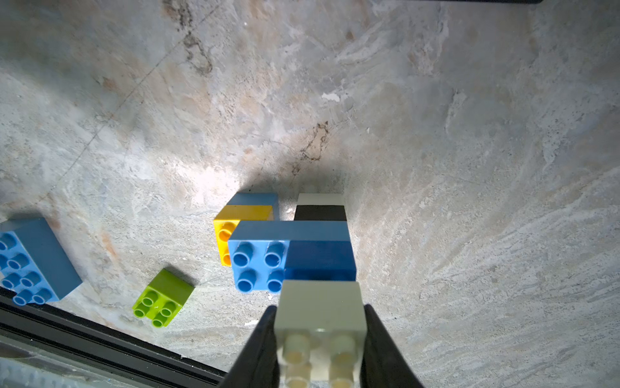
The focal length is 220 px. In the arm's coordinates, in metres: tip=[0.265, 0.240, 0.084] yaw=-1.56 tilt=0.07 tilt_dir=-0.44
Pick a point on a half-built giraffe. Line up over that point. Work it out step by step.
Half-built giraffe: at (288, 248)
Going straight down, the gripper lands at: (317, 315)
Gap right in the image: about -0.013 m
Gap up in the image: about 0.020 m
Image right, in the arm's axes = (cos(yaw), sin(yaw)) = (cos(-1.56), sin(-1.56)) = (0.011, -1.000)
Image up, in the arm's axes = (-sin(yaw), cos(yaw)) = (1.000, 0.011)
Move = gap right * image right + gap up * image up = -0.013 * (0.011, -1.000) + 0.020 * (1.000, 0.011) = (0.020, 0.013) m
Target = tip + move = (0.265, 0.240) + (0.020, 0.013) = (0.285, 0.253) m
Length of the move = sqrt(0.020^2 + 0.013^2) = 0.024 m
Lined up already (within 0.02 m)? 0.024 >= 0.02, so no
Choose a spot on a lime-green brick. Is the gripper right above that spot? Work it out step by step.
Lime-green brick: at (162, 299)
Going straight down, the gripper lands at: (317, 315)
Gap right in the image: about -0.128 m
Gap up in the image: about -0.067 m (measured in the arm's xy plane; from this camera angle, the point appears above the landing spot)
Image right, in the arm's axes = (cos(yaw), sin(yaw)) = (cos(-1.56), sin(-1.56)) = (0.011, -1.000)
Image up, in the arm's axes = (-sin(yaw), cos(yaw)) = (1.000, 0.011)
Move = gap right * image right + gap up * image up = -0.128 * (0.011, -1.000) + (-0.067) * (1.000, 0.011) = (-0.068, 0.127) m
Target = tip + move = (0.265, 0.240) + (-0.068, 0.127) = (0.197, 0.367) m
Length of the move = sqrt((-0.068)^2 + 0.127^2) = 0.144 m
Lined up (within 0.02 m)? 0.144 >= 0.02, so no
